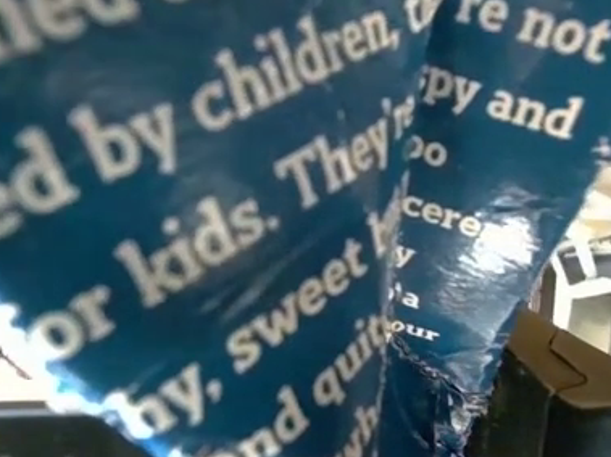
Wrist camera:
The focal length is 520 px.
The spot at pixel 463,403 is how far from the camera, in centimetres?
About 8.2 cm
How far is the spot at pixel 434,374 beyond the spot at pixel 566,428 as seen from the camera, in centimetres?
About 2.4 cm
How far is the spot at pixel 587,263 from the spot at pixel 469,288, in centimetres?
About 242.1 cm
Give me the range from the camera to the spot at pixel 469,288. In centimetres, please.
About 7.3 cm
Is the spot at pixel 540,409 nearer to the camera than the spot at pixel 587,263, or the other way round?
The spot at pixel 540,409
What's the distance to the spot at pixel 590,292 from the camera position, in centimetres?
About 207.1 cm
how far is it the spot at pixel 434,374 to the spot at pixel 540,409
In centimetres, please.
About 2.1 cm
